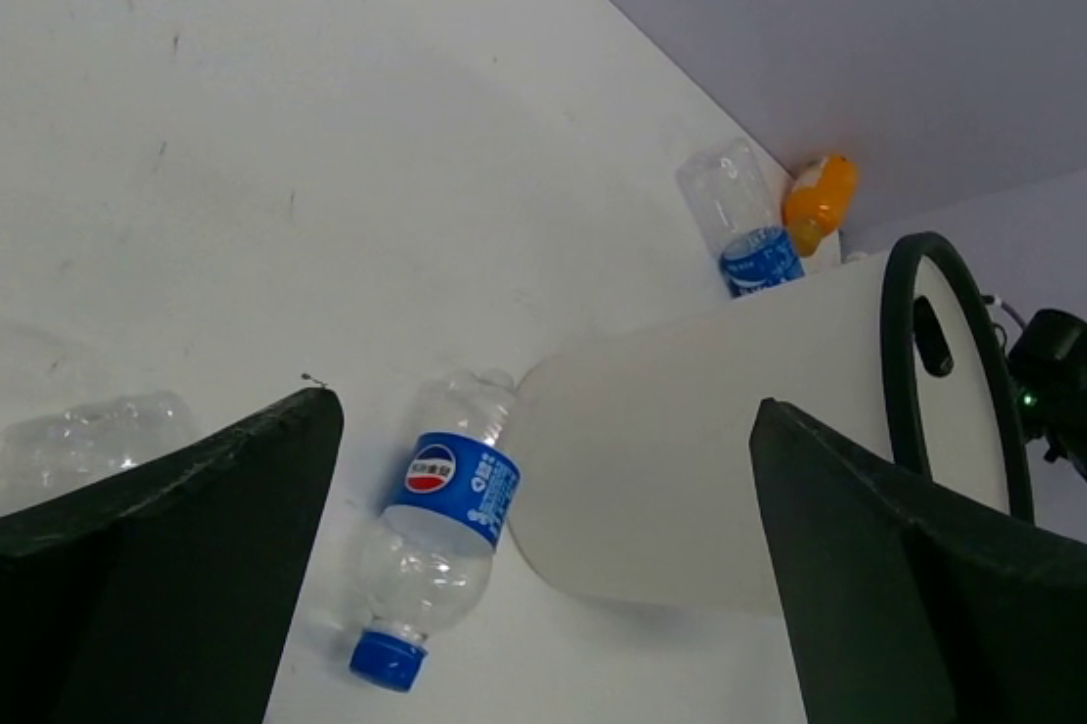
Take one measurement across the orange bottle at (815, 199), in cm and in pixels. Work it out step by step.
Physical size ≈ 6.8 cm
Endpoints: (795, 180), (841, 222)
Size in the image = sqrt((841 - 795)^2 + (222 - 180)^2) = 62 px
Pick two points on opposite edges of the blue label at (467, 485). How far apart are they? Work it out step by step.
Physical size ≈ 5.2 cm
Endpoints: (410, 461), (509, 503)
Size in the image = sqrt((509 - 410)^2 + (503 - 461)^2) = 108 px
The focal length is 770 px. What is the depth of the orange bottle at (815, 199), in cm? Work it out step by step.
Distance from the camera = focal length * physical size / size in the image = 770 * 6.8 / 62 = 84.5 cm
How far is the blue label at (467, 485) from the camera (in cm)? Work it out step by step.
Distance from the camera = focal length * physical size / size in the image = 770 * 5.2 / 108 = 37.1 cm
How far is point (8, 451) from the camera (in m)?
0.273
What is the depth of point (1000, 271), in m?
0.892
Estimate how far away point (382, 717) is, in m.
0.366
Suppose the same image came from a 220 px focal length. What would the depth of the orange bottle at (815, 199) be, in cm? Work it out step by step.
Distance from the camera = focal length * physical size / size in the image = 220 * 6.8 / 62 = 24.1 cm
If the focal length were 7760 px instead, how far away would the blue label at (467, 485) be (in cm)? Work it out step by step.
Distance from the camera = focal length * physical size / size in the image = 7760 * 5.2 / 108 = 373.6 cm
